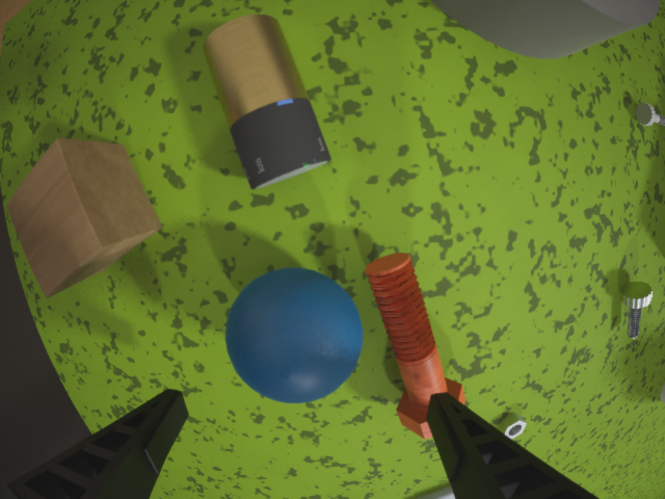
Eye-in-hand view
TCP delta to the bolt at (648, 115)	right: 168 millimetres, up: 120 millimetres, forward: 19 millimetres
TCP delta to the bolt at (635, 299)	right: 162 millimetres, up: 27 millimetres, forward: 13 millimetres
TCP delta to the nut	right: 103 millimetres, down: 41 millimetres, forward: 22 millimetres
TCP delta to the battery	left: 8 millimetres, up: 97 millimetres, forward: 2 millimetres
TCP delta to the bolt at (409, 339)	right: 36 millimetres, up: 24 millimetres, forward: 8 millimetres
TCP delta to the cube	left: 62 millimetres, up: 70 millimetres, back: 11 millimetres
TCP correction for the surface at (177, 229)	left: 49 millimetres, up: 58 millimetres
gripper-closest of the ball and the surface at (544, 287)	the ball
